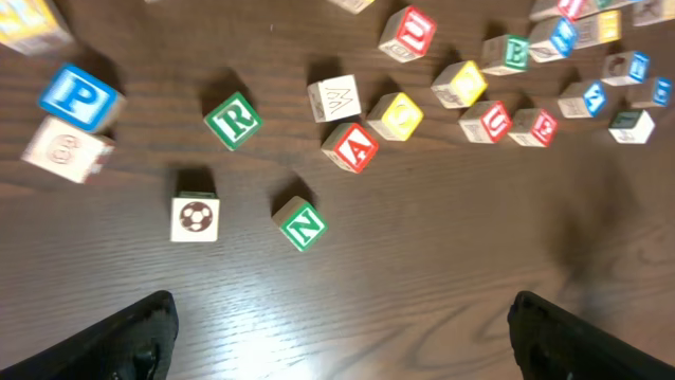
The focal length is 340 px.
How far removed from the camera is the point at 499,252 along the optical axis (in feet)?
1.293

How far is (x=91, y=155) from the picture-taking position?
0.681 ft

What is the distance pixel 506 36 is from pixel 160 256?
1.159 ft

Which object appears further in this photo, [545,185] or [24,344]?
[545,185]

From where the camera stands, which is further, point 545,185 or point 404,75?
point 545,185

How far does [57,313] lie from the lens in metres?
0.239

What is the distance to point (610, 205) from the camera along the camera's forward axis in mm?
463

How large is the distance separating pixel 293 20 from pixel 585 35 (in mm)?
329

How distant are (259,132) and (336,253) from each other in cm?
12.7

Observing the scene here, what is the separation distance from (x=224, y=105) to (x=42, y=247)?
6.11 inches

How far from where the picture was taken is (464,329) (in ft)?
1.288

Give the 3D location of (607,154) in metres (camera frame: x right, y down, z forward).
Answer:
(0.355, -0.047, 0.444)

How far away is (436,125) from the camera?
1.098 feet

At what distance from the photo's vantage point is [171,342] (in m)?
0.096

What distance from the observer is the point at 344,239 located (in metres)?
0.316

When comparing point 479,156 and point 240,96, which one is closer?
point 240,96

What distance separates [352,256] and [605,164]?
37.2 centimetres

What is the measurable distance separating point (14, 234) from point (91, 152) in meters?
0.082

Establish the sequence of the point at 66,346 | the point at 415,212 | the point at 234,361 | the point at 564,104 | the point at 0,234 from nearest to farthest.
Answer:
the point at 66,346, the point at 0,234, the point at 234,361, the point at 415,212, the point at 564,104

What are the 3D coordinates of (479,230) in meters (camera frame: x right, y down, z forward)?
(0.157, 0.044, 0.378)

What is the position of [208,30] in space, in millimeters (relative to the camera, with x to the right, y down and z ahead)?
(-93, -116, 248)

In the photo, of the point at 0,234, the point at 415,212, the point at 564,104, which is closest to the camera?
the point at 0,234

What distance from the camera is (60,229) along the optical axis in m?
0.232
